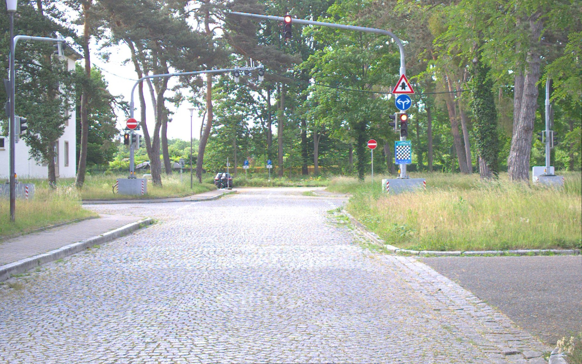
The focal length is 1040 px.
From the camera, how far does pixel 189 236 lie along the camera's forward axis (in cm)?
2403

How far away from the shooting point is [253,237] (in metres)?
23.0

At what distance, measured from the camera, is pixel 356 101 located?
215 feet

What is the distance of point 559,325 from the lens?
34.2ft

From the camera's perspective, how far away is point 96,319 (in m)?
10.6

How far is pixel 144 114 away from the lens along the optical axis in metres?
55.3

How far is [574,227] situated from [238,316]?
11.0 metres

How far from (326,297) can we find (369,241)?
1075 centimetres

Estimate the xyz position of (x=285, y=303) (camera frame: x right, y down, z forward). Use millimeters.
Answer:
(-43, 1412, 11822)

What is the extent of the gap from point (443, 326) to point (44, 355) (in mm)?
4079

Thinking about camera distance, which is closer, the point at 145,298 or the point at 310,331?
the point at 310,331

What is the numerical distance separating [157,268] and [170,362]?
7708 millimetres

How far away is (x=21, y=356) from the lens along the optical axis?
340 inches

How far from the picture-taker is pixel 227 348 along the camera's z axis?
878cm

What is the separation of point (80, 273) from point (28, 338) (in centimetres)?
595

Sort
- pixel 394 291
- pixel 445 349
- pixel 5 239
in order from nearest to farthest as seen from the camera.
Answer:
1. pixel 445 349
2. pixel 394 291
3. pixel 5 239

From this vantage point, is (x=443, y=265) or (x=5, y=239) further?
(x=5, y=239)

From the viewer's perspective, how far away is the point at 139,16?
56925 mm

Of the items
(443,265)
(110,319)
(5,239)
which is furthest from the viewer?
(5,239)

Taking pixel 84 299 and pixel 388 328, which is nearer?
pixel 388 328

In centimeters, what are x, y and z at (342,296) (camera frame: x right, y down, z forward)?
(64, 141, 1244)

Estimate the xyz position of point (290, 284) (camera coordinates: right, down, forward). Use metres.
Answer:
(0.02, 1.38, 13.62)

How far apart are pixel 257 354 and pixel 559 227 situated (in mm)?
12475
